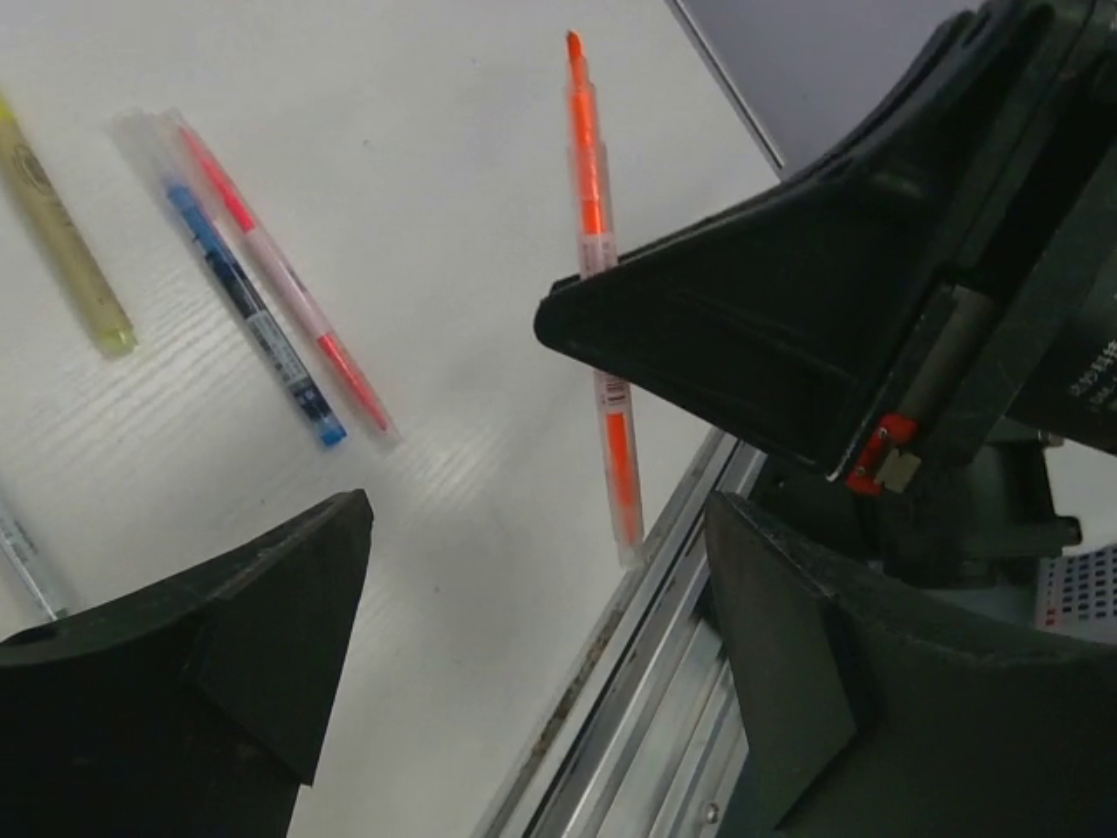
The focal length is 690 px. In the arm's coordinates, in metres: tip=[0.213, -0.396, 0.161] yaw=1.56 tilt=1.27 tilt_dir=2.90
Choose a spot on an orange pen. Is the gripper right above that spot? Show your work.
Orange pen: pixel (622, 458)
Where the gripper would land: (324, 563)
Gap right in the image ≈ 0.039 m
Gap up in the image ≈ 0.019 m
Image right, in the arm's axes = (cos(yaw), sin(yaw)) = (cos(1.56), sin(1.56)) = (0.011, 1.000)
Image up, in the arm's axes = (-sin(yaw), cos(yaw)) = (-1.000, 0.011)
Move = gap right × image right + gap up × image up = 0.039 × (0.011, 1.000) + 0.019 × (-1.000, 0.011) = (-0.019, 0.039) m
Target = tip + move = (0.213, -0.396) + (-0.019, 0.039) = (0.194, -0.357) m
Distance to move = √((-0.019)² + 0.039²) = 0.043 m
Lined up (within 0.02 m)? 0.043 ≥ 0.02, so no
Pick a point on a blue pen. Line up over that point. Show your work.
Blue pen: pixel (145, 138)
Where the gripper would land: (324, 563)
Gap right in the image ≈ -0.085 m
Gap up in the image ≈ 0.150 m
Image right, in the arm's axes = (cos(yaw), sin(yaw)) = (cos(1.56), sin(1.56)) = (0.011, 1.000)
Image up, in the arm's axes = (-sin(yaw), cos(yaw)) = (-1.000, 0.011)
Move = gap right × image right + gap up × image up = -0.085 × (0.011, 1.000) + 0.150 × (-1.000, 0.011) = (-0.151, -0.083) m
Target = tip + move = (0.213, -0.396) + (-0.151, -0.083) = (0.062, -0.479) m
Distance to move = √((-0.151)² + (-0.083)²) = 0.172 m
Lined up already (within 0.02 m)? 0.172 ≥ 0.02, so no
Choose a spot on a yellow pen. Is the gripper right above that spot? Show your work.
Yellow pen: pixel (91, 292)
Where the gripper would land: (324, 563)
Gap right in the image ≈ -0.091 m
Gap up in the image ≈ 0.084 m
Image right, in the arm's axes = (cos(yaw), sin(yaw)) = (cos(1.56), sin(1.56)) = (0.011, 1.000)
Image up, in the arm's axes = (-sin(yaw), cos(yaw)) = (-1.000, 0.011)
Move = gap right × image right + gap up × image up = -0.091 × (0.011, 1.000) + 0.084 × (-1.000, 0.011) = (-0.085, -0.090) m
Target = tip + move = (0.213, -0.396) + (-0.085, -0.090) = (0.128, -0.486) m
Distance to move = √((-0.085)² + (-0.090)²) = 0.124 m
Lined up (within 0.02 m)? 0.124 ≥ 0.02, so no
